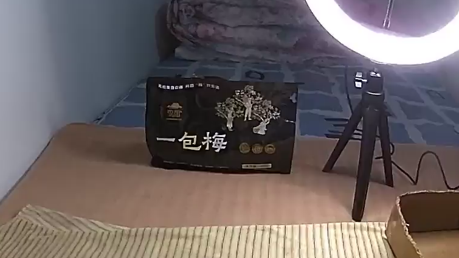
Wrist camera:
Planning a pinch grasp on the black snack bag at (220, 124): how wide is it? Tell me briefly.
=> Around 14.8 centimeters across.
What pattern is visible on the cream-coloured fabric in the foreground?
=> Narrow parallel stripes
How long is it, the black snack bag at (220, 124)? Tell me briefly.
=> It's 23.8 centimeters long.
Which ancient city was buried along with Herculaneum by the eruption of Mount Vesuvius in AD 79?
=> Pompeii
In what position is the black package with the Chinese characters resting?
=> Standing upright
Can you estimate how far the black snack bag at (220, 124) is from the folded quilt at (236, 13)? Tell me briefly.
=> The distance is about 74.5 centimeters.
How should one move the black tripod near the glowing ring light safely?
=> Grip its central column firmly and keep it level, taking care not to snag the cable.
